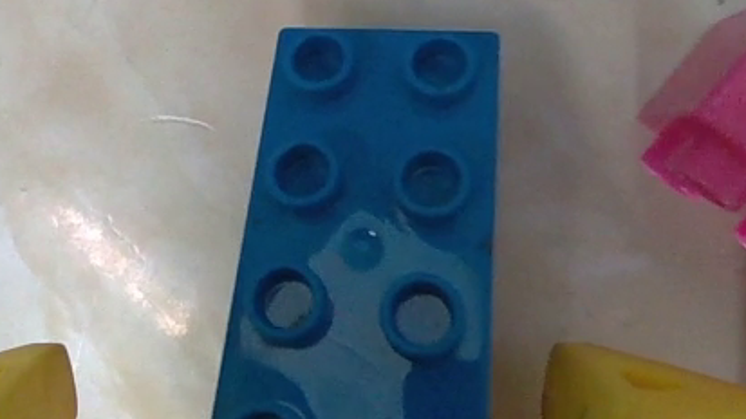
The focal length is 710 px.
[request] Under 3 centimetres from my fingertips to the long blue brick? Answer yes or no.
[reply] Yes.
